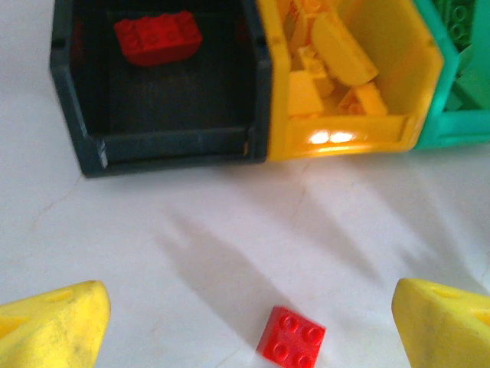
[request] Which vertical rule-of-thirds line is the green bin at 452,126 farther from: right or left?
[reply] left
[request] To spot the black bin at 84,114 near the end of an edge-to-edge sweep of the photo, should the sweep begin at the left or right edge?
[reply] right
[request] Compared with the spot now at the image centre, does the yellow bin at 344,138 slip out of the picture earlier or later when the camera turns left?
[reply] earlier
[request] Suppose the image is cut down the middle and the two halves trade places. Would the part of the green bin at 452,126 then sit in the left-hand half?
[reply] yes
